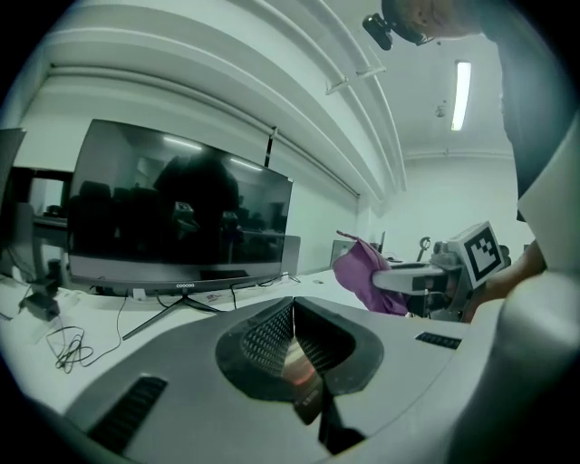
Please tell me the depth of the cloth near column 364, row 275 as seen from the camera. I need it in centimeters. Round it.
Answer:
19 cm
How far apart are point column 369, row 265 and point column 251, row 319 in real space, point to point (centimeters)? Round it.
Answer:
19 cm
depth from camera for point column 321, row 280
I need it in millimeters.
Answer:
795 mm
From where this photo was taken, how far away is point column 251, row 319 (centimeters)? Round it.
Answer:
7 cm
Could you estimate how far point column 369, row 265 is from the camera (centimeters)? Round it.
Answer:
19 cm
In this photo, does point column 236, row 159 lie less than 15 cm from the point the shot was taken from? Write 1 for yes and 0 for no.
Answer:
0
